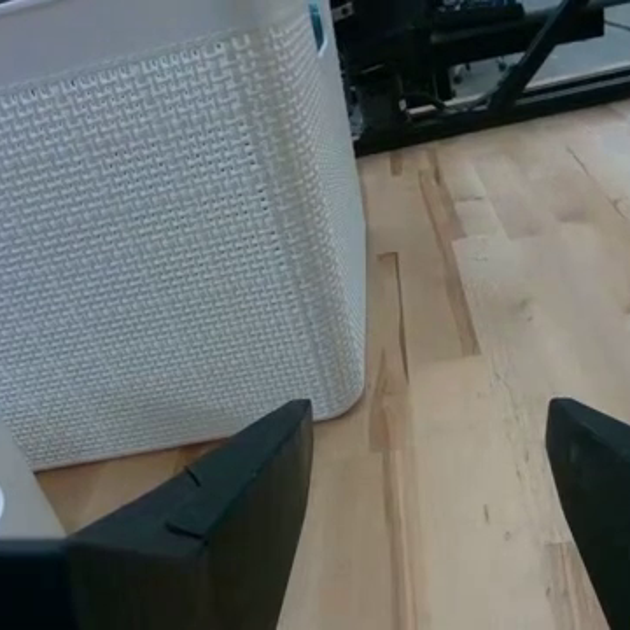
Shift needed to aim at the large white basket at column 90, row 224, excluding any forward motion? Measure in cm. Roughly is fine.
14 to the left, 1 up

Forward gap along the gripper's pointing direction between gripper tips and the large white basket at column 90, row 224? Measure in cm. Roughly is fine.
15

